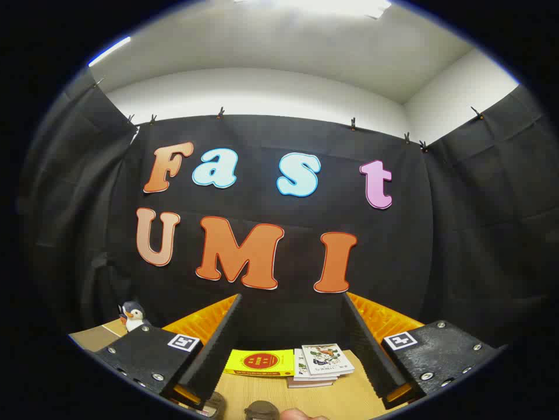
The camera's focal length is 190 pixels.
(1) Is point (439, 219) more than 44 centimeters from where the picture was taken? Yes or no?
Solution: yes
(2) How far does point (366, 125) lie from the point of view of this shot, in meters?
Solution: It's 1.388 meters away.
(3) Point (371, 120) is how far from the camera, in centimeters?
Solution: I'd estimate 141.7 centimeters.
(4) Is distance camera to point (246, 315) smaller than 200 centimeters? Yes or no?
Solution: yes
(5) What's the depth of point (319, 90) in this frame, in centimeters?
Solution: Approximately 147.2 centimeters.
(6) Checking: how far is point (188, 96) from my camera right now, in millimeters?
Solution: Around 1298 millimeters.
